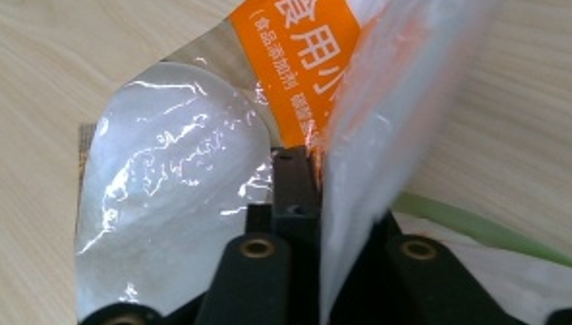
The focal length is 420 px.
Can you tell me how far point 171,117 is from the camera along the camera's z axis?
0.387ft

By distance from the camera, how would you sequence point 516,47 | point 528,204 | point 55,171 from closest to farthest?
point 528,204, point 516,47, point 55,171

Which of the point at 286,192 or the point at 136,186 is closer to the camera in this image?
the point at 286,192

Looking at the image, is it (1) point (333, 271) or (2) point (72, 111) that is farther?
(2) point (72, 111)

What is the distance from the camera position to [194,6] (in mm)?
220

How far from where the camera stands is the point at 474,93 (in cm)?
16.4

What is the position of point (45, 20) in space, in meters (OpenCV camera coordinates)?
(-0.146, -0.086, 0.245)

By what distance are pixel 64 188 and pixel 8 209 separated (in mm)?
30

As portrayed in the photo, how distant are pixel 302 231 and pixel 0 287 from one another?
0.161m

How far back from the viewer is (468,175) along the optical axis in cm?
15.1

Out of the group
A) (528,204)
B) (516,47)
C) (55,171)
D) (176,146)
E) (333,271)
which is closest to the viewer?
(333,271)

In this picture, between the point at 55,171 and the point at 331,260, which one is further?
the point at 55,171

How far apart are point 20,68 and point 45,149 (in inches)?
2.58

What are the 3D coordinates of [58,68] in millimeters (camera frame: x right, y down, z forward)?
(-125, -52, 224)

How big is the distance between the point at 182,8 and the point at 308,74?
0.417ft

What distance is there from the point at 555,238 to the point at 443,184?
0.122ft

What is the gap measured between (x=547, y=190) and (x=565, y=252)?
21 millimetres

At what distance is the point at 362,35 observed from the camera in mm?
110

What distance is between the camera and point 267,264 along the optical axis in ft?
0.222

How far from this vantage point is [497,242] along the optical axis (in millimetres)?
140

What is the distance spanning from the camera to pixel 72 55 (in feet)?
0.740

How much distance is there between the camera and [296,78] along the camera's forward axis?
12.6cm

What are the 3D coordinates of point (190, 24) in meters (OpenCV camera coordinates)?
(-0.050, -0.072, 0.215)
